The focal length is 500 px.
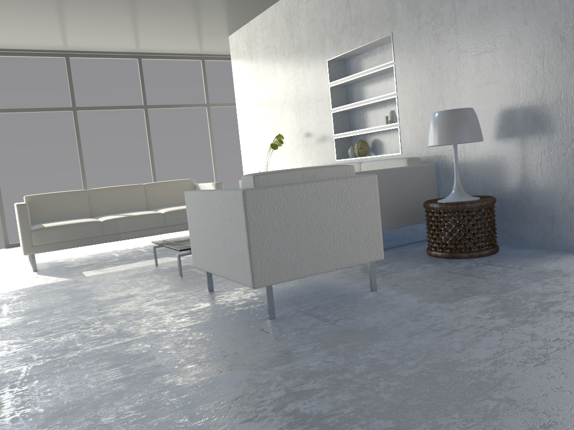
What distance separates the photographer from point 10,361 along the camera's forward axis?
6.62 ft

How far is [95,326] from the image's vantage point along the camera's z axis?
7.87ft

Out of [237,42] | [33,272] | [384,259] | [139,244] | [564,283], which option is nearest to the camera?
[564,283]

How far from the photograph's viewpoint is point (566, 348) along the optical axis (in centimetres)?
160

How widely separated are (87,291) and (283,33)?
3590 mm

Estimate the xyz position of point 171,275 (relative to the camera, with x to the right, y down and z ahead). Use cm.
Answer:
(-81, 43, 348)

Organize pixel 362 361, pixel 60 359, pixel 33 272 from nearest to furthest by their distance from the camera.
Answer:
pixel 362 361, pixel 60 359, pixel 33 272

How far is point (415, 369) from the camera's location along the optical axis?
5.11 feet

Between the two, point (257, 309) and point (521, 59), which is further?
point (521, 59)

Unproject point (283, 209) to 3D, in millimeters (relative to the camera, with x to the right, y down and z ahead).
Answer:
(-16, -26, 2227)

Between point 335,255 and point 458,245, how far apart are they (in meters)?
1.10

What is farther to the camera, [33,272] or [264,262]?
[33,272]

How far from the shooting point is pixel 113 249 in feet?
17.0

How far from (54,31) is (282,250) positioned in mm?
4952

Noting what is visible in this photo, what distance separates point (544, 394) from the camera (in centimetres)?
133

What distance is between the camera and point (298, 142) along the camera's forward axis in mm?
5510

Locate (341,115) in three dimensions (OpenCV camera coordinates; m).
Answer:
(0.54, -0.99, 4.95)

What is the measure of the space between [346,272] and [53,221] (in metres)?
3.23

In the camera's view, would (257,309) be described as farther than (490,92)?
No

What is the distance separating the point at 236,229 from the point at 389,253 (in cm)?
158

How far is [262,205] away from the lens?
217 cm

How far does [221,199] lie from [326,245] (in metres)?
0.54

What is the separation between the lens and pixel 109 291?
3151 mm
